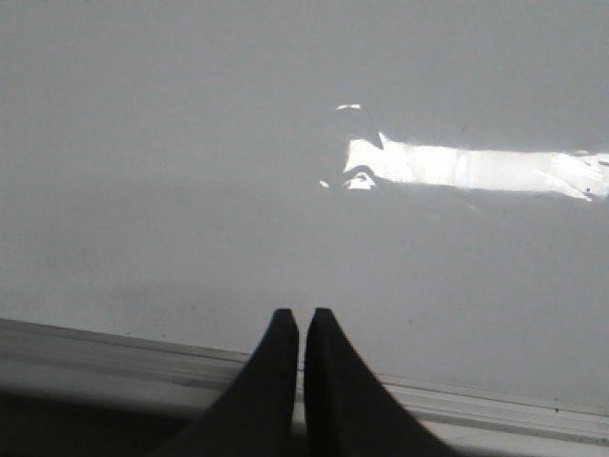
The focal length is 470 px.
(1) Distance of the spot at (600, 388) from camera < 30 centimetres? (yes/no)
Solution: Yes
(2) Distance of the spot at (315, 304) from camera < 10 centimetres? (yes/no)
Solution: No
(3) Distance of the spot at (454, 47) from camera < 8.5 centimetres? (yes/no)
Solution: No
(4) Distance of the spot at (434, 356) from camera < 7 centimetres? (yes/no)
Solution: No
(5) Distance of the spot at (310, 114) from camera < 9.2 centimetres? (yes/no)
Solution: No
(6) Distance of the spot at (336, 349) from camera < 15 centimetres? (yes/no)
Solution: Yes
